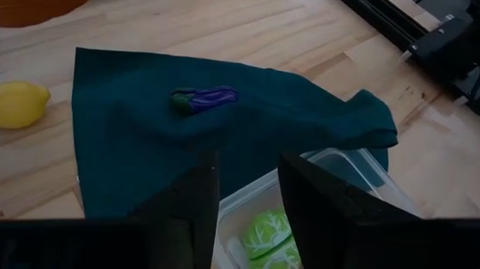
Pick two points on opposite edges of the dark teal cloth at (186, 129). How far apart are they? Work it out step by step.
Physical size ≈ 29.0 cm
Endpoints: (74, 133), (392, 122)
Size in the image = √((392 - 74)² + (133 - 122)²) = 318 px
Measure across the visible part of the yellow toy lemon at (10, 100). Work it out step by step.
Physical size ≈ 4.2 cm
Endpoints: (6, 127), (14, 81)
Size in the image = √((14 - 6)² + (127 - 81)²) = 47 px
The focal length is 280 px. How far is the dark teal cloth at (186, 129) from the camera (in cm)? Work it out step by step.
Distance from the camera = focal length × physical size / size in the image = 280 × 29.0 / 318 = 25.5 cm
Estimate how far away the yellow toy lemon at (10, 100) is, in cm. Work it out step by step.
Distance from the camera = focal length × physical size / size in the image = 280 × 4.2 / 47 = 25.0 cm
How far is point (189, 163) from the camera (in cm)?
27.7
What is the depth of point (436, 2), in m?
2.508
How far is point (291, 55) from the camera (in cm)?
41.2
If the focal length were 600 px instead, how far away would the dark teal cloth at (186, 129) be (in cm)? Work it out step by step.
Distance from the camera = focal length × physical size / size in the image = 600 × 29.0 / 318 = 54.7 cm
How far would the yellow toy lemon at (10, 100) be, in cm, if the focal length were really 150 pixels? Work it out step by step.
Distance from the camera = focal length × physical size / size in the image = 150 × 4.2 / 47 = 13.4 cm
